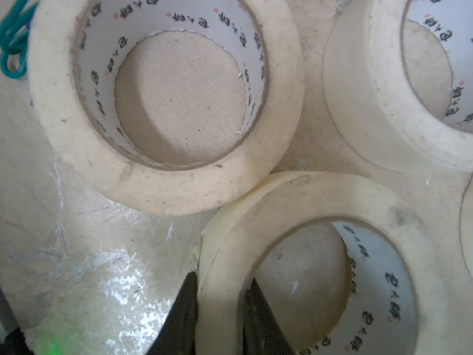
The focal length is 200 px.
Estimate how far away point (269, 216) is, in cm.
7.8
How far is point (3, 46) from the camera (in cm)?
9.9
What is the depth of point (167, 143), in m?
0.12
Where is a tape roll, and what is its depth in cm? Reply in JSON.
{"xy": [88, 25], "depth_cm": 8.5}
